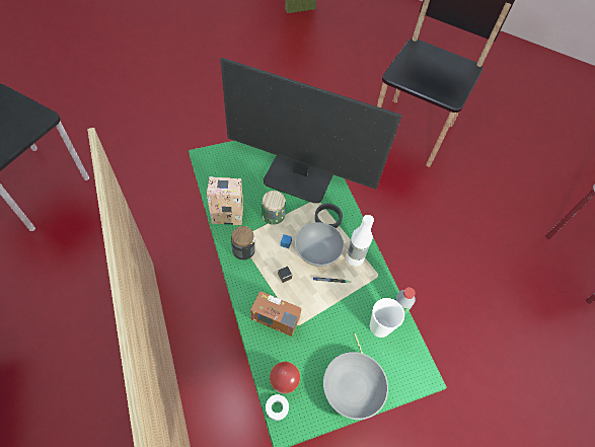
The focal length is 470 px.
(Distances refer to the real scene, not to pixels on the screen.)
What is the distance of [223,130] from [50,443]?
1.78 m

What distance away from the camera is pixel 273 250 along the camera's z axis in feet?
4.91

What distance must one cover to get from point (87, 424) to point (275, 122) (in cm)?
143.6

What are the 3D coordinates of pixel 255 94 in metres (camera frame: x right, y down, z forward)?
(-0.125, -0.388, 1.403)

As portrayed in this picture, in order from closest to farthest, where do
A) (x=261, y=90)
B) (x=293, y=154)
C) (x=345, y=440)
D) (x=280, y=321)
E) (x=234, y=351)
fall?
(x=280, y=321)
(x=261, y=90)
(x=293, y=154)
(x=345, y=440)
(x=234, y=351)

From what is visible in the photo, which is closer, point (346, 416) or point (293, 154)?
point (346, 416)

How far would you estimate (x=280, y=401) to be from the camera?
1.24 m

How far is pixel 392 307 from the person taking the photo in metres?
1.33

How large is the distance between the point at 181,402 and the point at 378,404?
1.03 meters

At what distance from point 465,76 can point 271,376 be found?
1960 mm

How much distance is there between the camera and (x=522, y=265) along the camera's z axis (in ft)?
7.91

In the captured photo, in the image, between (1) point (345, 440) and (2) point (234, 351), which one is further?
(2) point (234, 351)

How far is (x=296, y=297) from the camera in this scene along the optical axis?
1.42 m

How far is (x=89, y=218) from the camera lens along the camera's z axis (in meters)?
2.40

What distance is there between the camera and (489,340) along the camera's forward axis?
218.4 cm

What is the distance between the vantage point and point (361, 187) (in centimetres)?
261.3

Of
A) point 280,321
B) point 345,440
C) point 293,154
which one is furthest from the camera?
point 345,440

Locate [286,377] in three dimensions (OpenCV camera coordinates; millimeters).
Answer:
(-29, 401, 1216)

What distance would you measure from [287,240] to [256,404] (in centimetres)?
87.0

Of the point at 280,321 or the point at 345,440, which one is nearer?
the point at 280,321

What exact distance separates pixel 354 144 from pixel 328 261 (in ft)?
1.22

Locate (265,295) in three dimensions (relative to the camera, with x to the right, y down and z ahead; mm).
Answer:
(-93, 205, 1332)

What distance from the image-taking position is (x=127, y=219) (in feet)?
5.64
